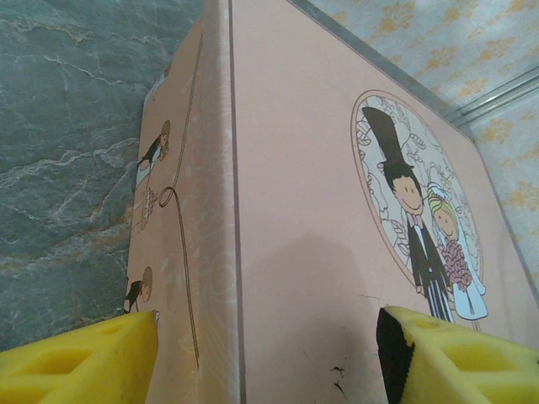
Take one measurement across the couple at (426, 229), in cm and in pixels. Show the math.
True span ≈ 10.0 cm
Opposite edges: (381, 111), (461, 317)
Span in the image = √((461 − 381)² + (317 − 111)²) = 221 px
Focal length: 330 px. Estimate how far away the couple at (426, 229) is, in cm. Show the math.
Depth = focal length × true span ÷ span in the image = 330 × 10.0 ÷ 221 = 14.9 cm
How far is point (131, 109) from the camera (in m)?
0.175
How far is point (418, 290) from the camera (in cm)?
12.6
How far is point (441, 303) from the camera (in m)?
0.134
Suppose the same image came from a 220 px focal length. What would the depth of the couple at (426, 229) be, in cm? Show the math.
Depth = focal length × true span ÷ span in the image = 220 × 10.0 ÷ 221 = 10.0 cm
